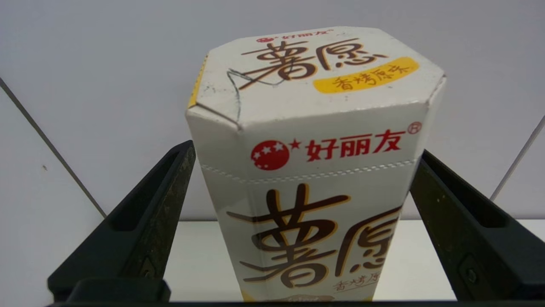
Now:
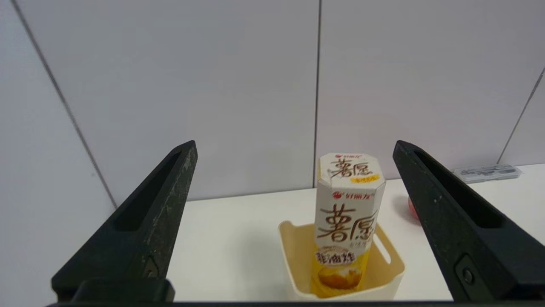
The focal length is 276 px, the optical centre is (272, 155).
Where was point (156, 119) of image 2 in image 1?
[155, 51]
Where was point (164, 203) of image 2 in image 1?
on the gripper
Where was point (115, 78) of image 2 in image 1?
out of view
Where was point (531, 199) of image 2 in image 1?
out of view
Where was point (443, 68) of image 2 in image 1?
out of view
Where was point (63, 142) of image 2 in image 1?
out of view
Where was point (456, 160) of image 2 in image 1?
out of view
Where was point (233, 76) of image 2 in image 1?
out of view
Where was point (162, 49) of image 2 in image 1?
out of view
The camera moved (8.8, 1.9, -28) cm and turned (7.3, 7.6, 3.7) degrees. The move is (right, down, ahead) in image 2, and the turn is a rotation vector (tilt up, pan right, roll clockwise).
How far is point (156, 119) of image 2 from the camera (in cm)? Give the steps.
Same point in image 1: (155, 51)
Lens distortion: small
With the camera's turn undone = (155, 51) rotated by (-7.3, -7.6, -3.7) degrees = (109, 93)
Shift in x = 109 - 156 = -47 px
Pixels from centre = 109 - 272 = -163 px
Depth = (focal length * move right - pixels from centre * move ahead) / shift = (276 * 8.8 - (-163) * (-28)) / (-47) = (2428.8 - 4564) / (-47) = -2135.2 / (-47) = 45.4 cm
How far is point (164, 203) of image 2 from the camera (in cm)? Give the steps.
Same point in image 1: it moves with the camera, so can't triangulate
Depth ~ 8.5 cm
